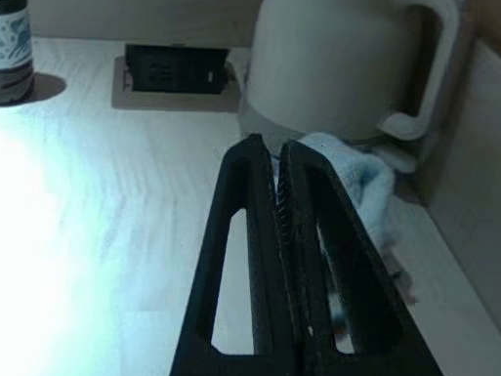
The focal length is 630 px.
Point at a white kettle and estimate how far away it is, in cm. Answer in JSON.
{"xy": [333, 55], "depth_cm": 49.0}
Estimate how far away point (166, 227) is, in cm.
48.7
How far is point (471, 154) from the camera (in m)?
0.464
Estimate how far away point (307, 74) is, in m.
0.504
